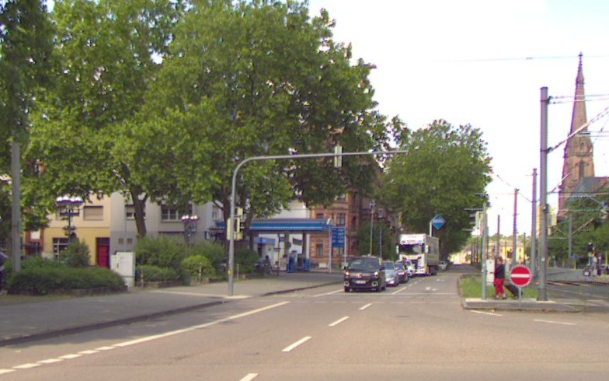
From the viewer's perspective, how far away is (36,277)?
2700cm

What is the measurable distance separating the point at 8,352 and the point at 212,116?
38931mm

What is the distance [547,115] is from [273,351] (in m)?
20.0

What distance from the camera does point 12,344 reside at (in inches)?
541

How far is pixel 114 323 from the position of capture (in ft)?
60.7

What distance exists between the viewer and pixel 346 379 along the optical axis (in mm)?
9722

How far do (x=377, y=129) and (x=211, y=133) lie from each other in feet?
41.5

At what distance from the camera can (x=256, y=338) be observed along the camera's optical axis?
15.3 metres

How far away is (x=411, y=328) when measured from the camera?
17916mm

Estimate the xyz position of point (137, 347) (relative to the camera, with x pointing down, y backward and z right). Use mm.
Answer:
(2703, -13455, -3003)

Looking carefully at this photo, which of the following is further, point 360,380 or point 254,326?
point 254,326

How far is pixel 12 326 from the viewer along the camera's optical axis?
15.7m

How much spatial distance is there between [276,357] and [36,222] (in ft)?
195

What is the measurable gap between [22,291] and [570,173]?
130ft

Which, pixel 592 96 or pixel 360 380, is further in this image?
pixel 592 96

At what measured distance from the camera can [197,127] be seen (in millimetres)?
49313

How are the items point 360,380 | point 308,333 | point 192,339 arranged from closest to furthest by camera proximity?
point 360,380, point 192,339, point 308,333

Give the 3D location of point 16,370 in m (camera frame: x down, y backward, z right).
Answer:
(2.37, -10.03, -3.95)

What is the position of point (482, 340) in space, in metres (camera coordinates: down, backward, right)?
(2.73, -15.06, 3.28)

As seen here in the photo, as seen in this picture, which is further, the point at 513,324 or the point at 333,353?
the point at 513,324

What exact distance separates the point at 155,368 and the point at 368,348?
430 centimetres

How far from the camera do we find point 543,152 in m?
29.8

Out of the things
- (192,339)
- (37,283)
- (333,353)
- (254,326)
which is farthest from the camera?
(37,283)
